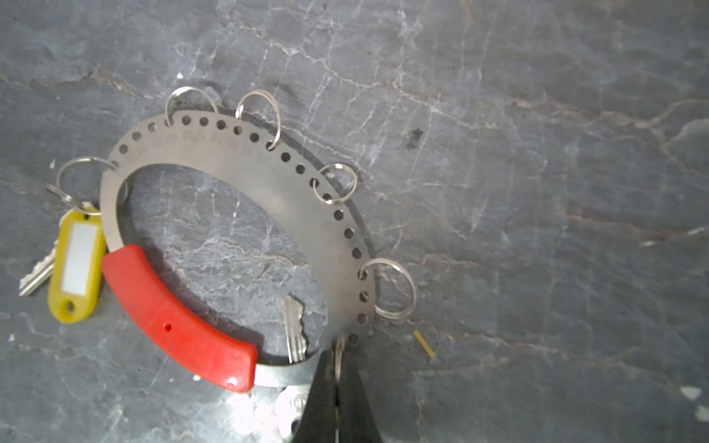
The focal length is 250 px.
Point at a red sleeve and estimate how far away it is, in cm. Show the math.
Pixel: (173, 318)
Endpoints: (104, 257), (253, 387)
Span in pixels = √((253 − 104)² + (387 − 257)²) = 198 px
Real span ≈ 8.2 cm
Depth = focal length × real span ÷ span in pixels = 250 × 8.2 ÷ 198 = 10.4 cm
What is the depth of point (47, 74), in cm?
12.7
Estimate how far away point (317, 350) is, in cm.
10.2
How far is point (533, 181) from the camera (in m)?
0.098
